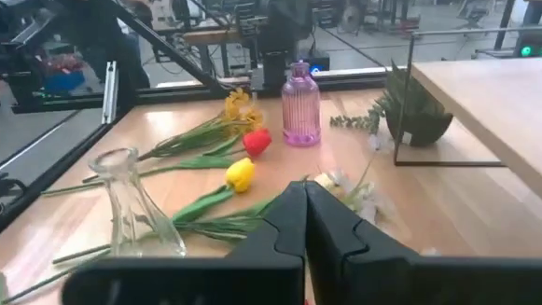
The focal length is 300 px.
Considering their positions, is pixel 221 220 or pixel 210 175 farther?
pixel 210 175

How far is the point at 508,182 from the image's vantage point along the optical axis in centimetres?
37.4

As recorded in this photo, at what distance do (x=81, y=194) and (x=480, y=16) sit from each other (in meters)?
4.883

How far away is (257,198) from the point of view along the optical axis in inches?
15.09

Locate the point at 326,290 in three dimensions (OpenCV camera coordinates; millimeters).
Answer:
(14, 35, 78)

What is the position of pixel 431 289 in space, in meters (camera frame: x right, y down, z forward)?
(0.019, 0.016, 0.035)

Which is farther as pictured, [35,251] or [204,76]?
[204,76]

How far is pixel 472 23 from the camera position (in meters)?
3.909

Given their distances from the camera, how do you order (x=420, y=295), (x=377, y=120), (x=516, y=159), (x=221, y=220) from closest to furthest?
(x=420, y=295), (x=516, y=159), (x=221, y=220), (x=377, y=120)

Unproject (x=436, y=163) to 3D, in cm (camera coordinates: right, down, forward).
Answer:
(23.3, 1.6, 42.3)

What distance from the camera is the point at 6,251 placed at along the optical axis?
0.333 m

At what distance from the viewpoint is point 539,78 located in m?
0.268

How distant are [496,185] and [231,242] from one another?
0.332 metres

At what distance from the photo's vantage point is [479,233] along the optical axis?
305 millimetres

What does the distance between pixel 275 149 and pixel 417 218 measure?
0.770ft

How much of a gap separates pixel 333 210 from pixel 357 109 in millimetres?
569

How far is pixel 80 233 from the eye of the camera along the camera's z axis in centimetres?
34.7

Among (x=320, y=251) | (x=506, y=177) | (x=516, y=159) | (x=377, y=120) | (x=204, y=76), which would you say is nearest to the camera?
(x=320, y=251)

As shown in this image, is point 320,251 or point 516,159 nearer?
point 320,251

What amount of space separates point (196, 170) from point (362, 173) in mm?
239

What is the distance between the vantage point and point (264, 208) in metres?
0.351

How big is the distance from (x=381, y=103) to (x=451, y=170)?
0.466 feet

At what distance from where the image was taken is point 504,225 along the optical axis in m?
0.312
